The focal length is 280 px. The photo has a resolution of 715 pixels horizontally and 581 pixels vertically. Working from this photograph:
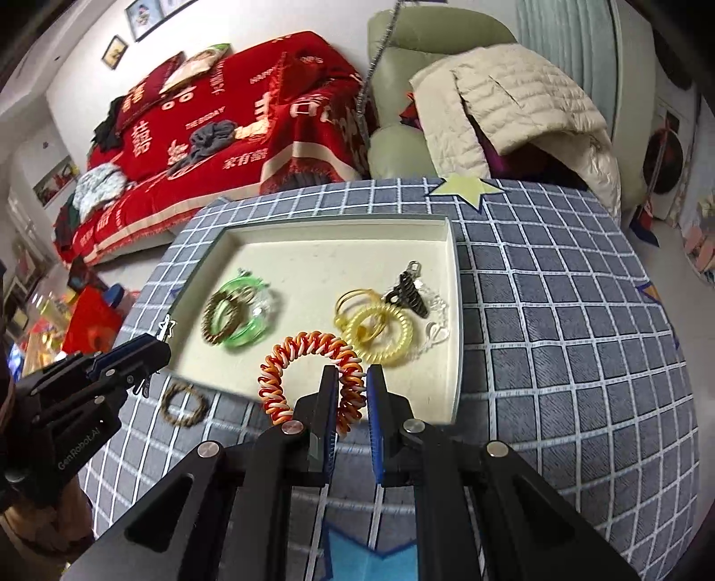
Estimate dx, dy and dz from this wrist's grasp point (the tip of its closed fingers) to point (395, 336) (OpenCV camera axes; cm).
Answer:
(3.7, -1.0, 9.8)

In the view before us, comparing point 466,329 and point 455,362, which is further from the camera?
point 466,329

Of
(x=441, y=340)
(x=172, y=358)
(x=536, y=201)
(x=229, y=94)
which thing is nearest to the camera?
(x=441, y=340)

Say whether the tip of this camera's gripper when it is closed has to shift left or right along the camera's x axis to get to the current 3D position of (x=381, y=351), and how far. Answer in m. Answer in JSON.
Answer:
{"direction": "right", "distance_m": 0.024}

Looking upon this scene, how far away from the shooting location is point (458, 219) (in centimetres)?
31.2

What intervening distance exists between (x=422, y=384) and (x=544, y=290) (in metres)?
0.16

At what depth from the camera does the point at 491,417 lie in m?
0.17

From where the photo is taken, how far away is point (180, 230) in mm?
1201

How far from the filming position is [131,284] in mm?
1353

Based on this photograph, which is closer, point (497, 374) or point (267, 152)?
point (497, 374)

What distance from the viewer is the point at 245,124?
1.20 metres

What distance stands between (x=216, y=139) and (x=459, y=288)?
1.42m

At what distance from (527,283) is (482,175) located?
35.9 cm

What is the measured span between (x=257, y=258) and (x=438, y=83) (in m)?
0.65

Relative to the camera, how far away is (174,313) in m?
0.27

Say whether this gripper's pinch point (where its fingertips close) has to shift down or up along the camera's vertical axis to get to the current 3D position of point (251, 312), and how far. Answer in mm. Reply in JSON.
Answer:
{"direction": "up", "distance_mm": 29}

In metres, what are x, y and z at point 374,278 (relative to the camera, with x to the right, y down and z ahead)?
(0.024, -0.027, 0.274)

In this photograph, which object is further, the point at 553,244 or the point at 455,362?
the point at 553,244

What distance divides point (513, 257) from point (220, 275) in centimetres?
35.2

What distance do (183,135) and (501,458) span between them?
1.97 meters

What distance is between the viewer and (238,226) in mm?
337

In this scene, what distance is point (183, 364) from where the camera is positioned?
252 mm

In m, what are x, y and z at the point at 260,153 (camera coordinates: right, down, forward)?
(-0.343, -0.579, 0.896)

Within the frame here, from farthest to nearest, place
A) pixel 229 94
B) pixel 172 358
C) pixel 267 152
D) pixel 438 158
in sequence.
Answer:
pixel 229 94
pixel 267 152
pixel 438 158
pixel 172 358

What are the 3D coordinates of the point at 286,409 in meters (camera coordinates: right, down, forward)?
(-0.029, 0.048, 0.118)

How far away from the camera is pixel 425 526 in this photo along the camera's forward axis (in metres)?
0.05

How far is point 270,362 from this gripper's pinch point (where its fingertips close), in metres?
0.04
